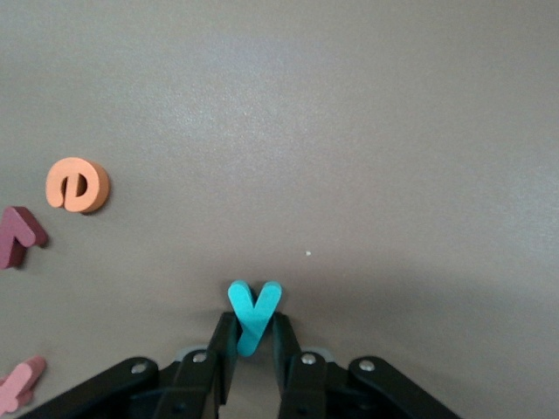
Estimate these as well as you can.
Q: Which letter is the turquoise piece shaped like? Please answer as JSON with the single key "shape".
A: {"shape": "Y"}
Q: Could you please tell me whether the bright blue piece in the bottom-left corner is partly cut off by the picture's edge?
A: The piece in the bottom-left corner is pink, not bright blue, and it is partly cut off.
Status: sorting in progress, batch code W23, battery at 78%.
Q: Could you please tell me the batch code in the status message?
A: Batch code W23
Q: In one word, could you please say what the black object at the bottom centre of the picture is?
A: Gripper
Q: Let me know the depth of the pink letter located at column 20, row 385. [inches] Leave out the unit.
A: 6.1
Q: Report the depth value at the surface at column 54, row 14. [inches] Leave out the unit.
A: 6.3
